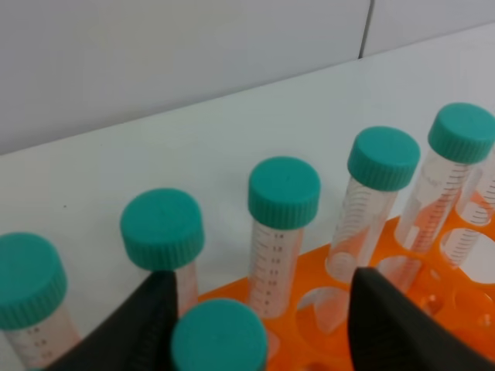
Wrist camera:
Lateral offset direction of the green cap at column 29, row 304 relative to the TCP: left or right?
Left.
